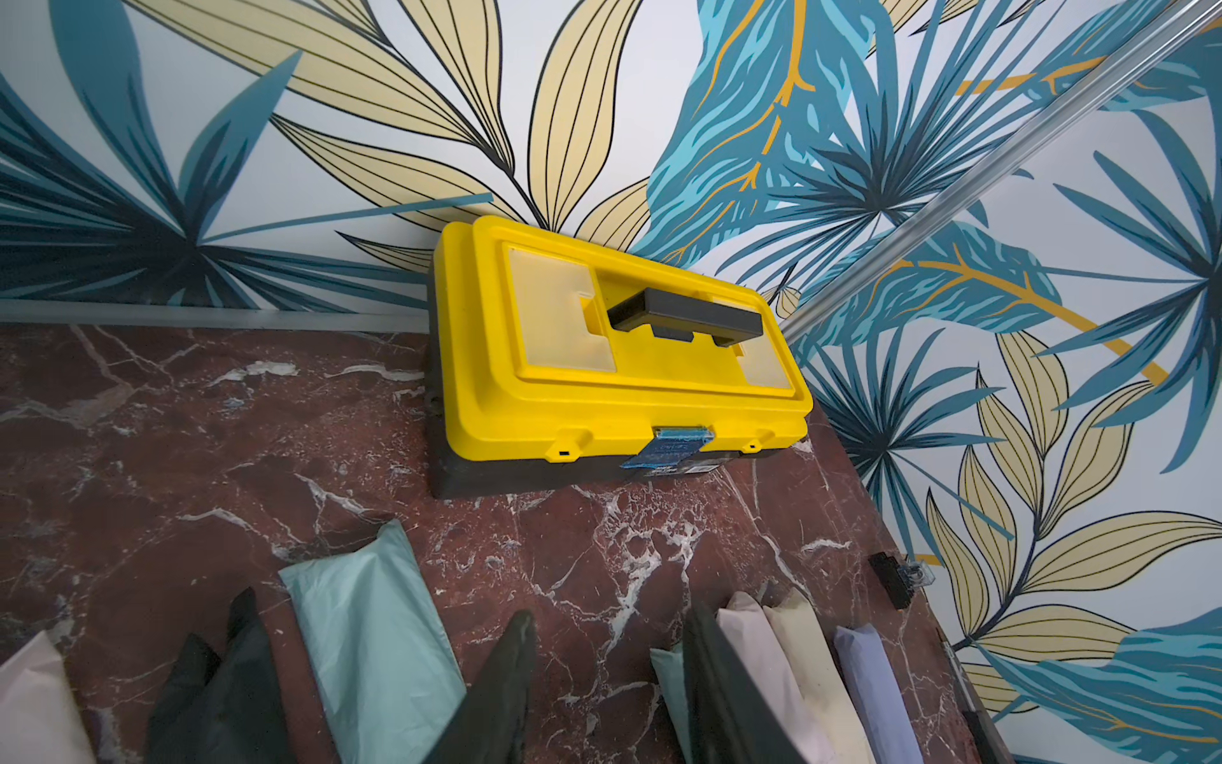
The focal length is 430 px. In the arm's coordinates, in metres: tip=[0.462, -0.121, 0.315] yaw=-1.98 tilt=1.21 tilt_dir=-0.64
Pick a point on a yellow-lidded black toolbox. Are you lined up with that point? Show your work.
Yellow-lidded black toolbox: at (613, 367)
Spot straight below the gripper: (390, 703)
Gap right in the image ≈ 0.069 m
Gap up in the image ≈ 0.177 m
Image right, in the arm's axes = (cos(yaw), sin(yaw)) = (cos(-1.98), sin(-1.98)) = (-0.398, -0.917)
Image up, in the arm's axes = (-sin(yaw), cos(yaw)) = (0.917, -0.398)
Move = gap right * image right + gap up * image up = 0.069 * (-0.398, -0.917) + 0.177 * (0.917, -0.398) = (0.135, -0.134) m
Target = tip + move = (0.462, -0.121) + (0.135, -0.134) = (0.597, -0.255) m
Distance to move = sqrt(0.135^2 + (-0.134)^2) = 0.190 m
Lined up (within 0.02 m)? 0.190 >= 0.02, so no
